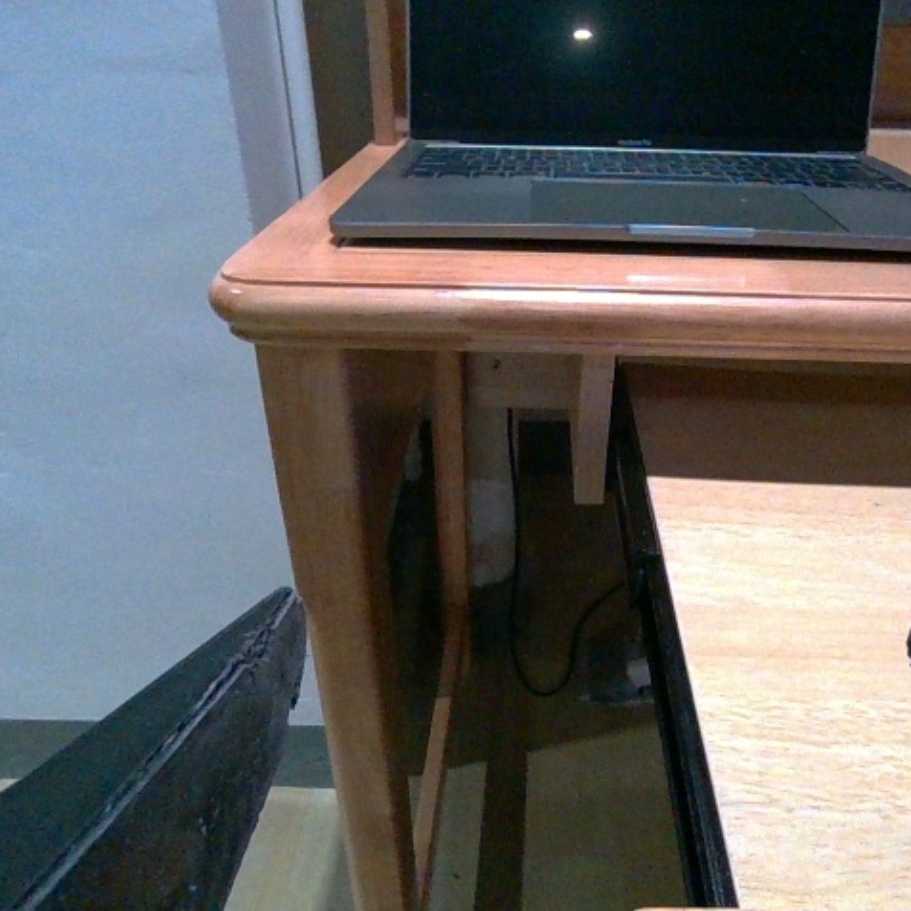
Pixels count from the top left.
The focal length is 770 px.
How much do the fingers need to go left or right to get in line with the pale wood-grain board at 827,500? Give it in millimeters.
Right 111 millimeters
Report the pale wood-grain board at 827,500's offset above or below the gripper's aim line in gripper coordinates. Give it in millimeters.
Down 102 millimeters
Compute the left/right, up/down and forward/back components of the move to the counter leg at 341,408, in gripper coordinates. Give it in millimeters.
Left 94 millimeters; down 75 millimeters; forward 220 millimeters
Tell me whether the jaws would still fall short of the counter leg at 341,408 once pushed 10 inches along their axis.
Nope
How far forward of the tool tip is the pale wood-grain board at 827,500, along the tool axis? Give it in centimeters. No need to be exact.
About 19 centimeters
